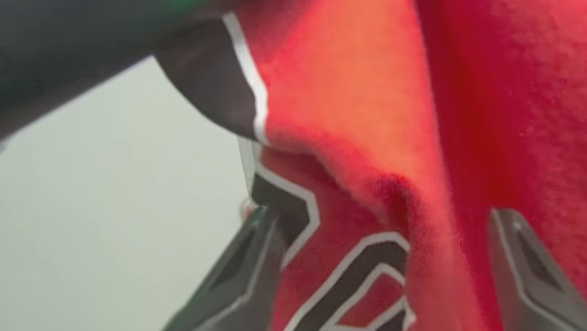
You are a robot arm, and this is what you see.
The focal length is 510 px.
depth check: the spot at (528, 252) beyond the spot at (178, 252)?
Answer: Nope.
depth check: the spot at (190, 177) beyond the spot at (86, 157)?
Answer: Yep.
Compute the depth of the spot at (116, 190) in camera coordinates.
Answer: Roughly 673mm.
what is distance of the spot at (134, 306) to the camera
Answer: Roughly 719mm.
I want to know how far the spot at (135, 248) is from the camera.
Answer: Roughly 705mm.
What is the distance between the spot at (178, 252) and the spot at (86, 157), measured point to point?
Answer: Roughly 195mm.
